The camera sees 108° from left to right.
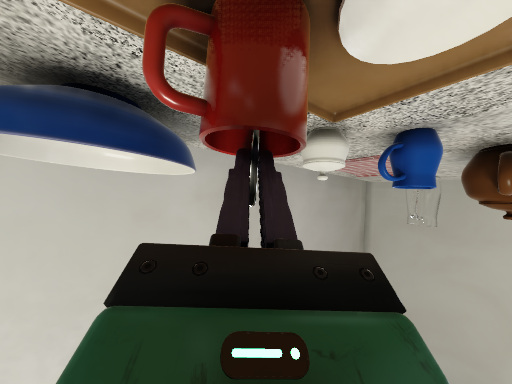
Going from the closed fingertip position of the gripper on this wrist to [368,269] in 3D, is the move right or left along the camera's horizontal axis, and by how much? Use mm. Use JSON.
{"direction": "right", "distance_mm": 38}

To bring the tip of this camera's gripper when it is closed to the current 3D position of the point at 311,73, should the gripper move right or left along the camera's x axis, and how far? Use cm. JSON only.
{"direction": "right", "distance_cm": 5.9}

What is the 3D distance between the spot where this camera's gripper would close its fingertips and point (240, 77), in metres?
0.069

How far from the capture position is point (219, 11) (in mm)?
118

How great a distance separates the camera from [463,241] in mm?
903

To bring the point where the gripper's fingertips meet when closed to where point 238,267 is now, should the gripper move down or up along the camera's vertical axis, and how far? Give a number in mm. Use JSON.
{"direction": "down", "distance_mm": 53}

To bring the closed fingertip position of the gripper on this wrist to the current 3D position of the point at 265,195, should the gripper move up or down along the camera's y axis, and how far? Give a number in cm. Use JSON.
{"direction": "down", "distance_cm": 3.2}

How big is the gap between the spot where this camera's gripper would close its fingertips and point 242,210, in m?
0.081

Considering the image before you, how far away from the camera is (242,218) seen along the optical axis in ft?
0.297

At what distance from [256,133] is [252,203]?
6.3 cm

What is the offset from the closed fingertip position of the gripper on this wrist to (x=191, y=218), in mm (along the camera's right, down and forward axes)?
(-221, 122, 482)

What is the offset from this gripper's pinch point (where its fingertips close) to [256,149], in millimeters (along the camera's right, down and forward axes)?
(2, -6, -7)

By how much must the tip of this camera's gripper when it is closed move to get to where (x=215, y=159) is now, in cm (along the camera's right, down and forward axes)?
(-14.8, -9.0, 52.8)

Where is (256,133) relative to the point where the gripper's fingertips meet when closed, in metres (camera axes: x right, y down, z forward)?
(0.002, -0.018, -0.013)

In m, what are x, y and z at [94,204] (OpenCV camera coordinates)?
(-0.436, 0.034, 0.506)

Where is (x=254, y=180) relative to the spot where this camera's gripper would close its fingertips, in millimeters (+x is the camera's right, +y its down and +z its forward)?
(0, 20, 5)

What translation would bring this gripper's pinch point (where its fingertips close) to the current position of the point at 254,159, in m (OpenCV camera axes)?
(0.000, 0.002, -0.004)

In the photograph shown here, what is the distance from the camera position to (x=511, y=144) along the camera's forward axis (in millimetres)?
364
